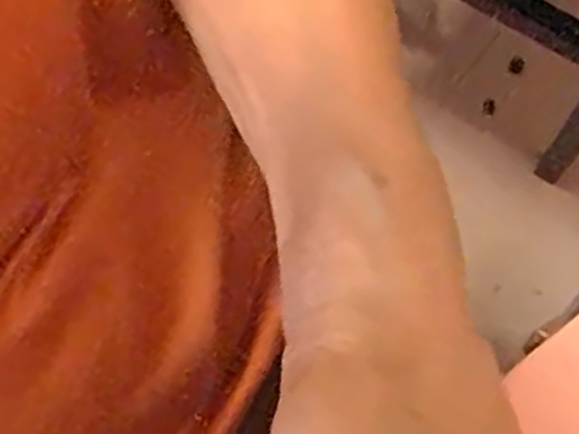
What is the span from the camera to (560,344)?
0.658ft

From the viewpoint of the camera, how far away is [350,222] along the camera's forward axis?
161 millimetres

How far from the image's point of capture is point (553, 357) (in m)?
0.200

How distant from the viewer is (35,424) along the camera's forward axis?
0.994ft

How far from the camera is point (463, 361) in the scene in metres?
0.149

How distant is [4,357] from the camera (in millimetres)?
295
